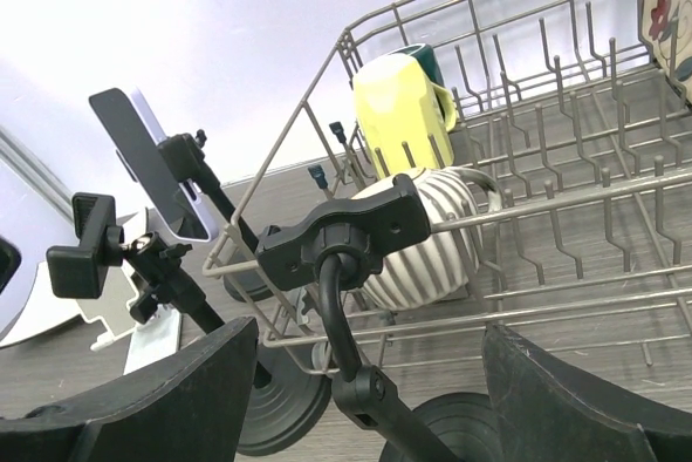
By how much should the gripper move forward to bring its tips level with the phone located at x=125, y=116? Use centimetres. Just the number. 26
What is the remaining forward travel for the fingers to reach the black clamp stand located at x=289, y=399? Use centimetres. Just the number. 8
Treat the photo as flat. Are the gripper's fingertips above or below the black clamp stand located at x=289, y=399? above
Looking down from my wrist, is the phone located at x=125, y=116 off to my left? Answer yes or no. yes
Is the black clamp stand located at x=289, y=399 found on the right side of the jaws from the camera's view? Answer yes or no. no
